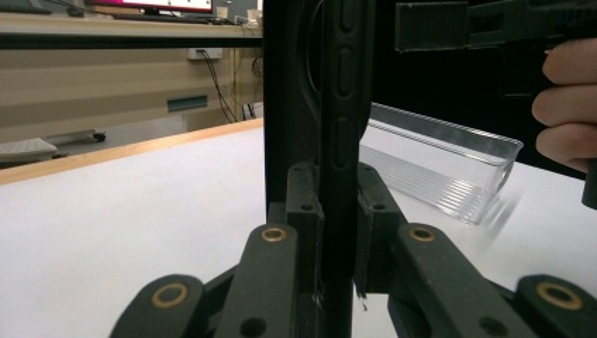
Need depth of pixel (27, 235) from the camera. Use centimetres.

About 26.2 cm

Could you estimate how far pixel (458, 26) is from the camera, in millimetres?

About 164 mm

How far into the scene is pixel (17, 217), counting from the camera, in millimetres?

About 282 mm

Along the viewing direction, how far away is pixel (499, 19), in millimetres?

About 155 mm

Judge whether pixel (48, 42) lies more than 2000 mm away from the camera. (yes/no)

No

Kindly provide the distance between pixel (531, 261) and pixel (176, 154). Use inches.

About 16.8 in

